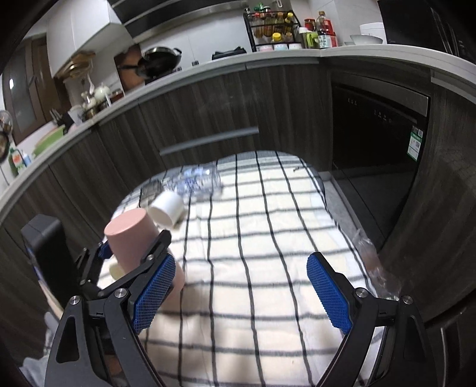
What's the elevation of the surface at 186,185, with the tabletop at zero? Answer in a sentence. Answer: Relative to the tabletop, the height of the surface at 186,185 is 2.0 in.
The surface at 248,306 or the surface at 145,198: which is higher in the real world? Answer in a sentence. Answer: Of the surface at 248,306 and the surface at 145,198, the surface at 145,198 is higher.
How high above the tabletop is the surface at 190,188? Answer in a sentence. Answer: The surface at 190,188 is 1.7 in above the tabletop.
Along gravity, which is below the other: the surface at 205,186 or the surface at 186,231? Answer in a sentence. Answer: The one that's lower is the surface at 186,231.
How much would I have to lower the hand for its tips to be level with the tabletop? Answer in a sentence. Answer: The fingertips are 5.6 in off the tabletop.
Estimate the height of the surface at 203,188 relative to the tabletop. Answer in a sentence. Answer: Relative to the tabletop, the height of the surface at 203,188 is 1.4 in.
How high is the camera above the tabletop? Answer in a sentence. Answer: The camera is 9.9 in above the tabletop.
